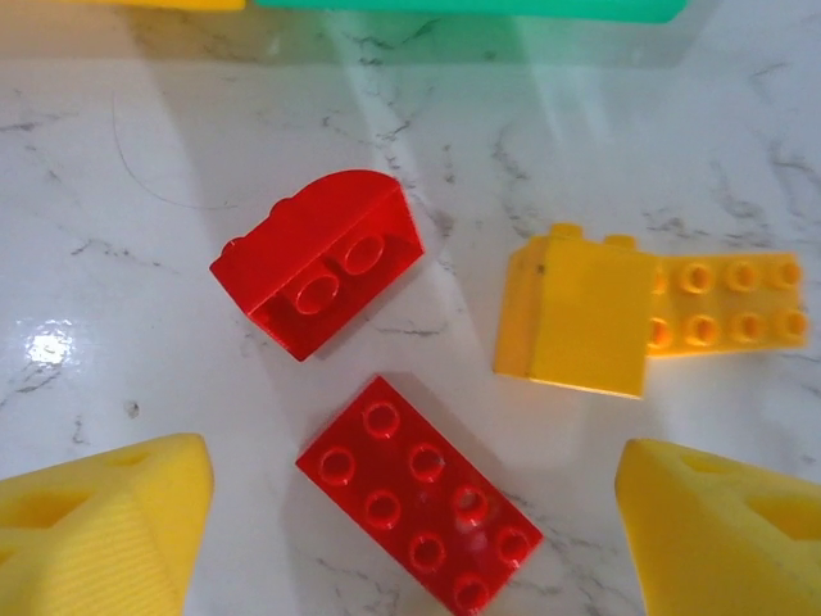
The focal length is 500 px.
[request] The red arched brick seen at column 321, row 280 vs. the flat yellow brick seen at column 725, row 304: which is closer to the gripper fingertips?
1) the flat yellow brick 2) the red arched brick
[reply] 2)
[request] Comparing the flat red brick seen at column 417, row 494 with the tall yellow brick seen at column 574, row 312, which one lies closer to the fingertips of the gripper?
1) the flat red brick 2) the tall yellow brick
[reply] 1)
